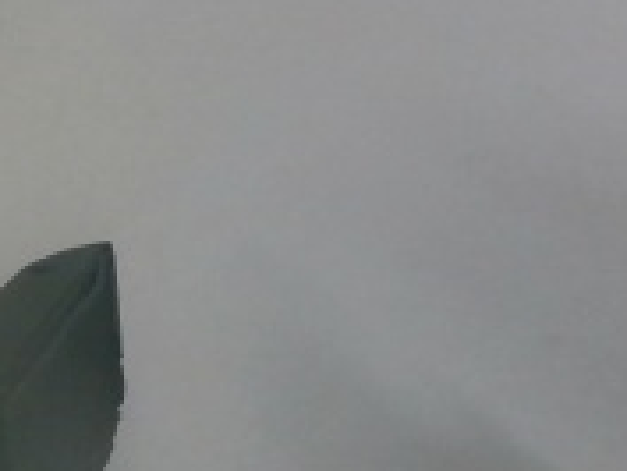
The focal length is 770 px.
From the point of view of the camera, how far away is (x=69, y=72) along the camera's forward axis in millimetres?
212

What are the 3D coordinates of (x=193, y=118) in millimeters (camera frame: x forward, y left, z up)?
(195, 30, 30)

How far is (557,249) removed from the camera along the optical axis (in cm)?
16.1

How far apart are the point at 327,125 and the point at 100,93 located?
0.206 feet

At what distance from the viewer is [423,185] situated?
175mm

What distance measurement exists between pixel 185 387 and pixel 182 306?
1.9 centimetres

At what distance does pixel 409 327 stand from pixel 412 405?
0.055 feet

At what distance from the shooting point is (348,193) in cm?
17.6

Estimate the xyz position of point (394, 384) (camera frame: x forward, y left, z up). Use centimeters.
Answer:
(14.6, -1.6, -2.8)

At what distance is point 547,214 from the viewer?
0.17 m

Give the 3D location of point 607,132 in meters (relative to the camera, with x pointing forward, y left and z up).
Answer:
(0.178, -0.068, 0.024)

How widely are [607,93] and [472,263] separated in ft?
0.20

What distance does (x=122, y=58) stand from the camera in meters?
0.21

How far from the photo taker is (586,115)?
183mm

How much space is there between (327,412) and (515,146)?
0.08 m

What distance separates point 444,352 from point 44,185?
0.341ft

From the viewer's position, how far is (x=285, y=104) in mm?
195

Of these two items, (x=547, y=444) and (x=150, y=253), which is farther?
(x=150, y=253)

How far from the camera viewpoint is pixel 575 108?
0.18m
